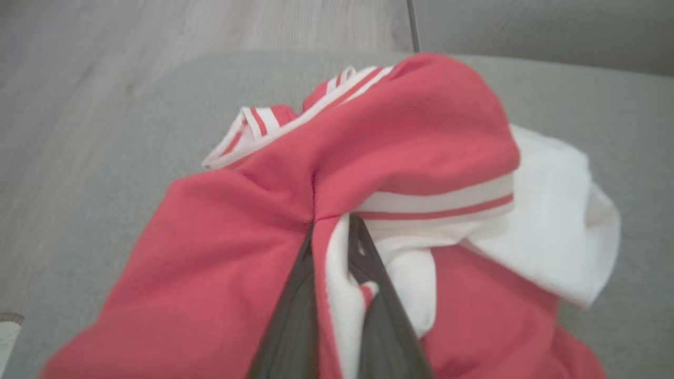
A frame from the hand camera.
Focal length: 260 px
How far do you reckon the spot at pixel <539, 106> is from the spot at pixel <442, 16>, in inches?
Approx. 14.9 in
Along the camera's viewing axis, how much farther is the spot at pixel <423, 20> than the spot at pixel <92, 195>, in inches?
Approx. 14.0 in
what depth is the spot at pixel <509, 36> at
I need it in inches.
Approx. 13.9 in
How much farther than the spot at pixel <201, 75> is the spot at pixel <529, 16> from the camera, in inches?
Approx. 4.6 in
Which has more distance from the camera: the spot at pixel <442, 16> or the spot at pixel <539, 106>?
The spot at pixel <442, 16>
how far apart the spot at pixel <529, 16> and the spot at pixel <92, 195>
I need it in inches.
Approx. 20.5 in
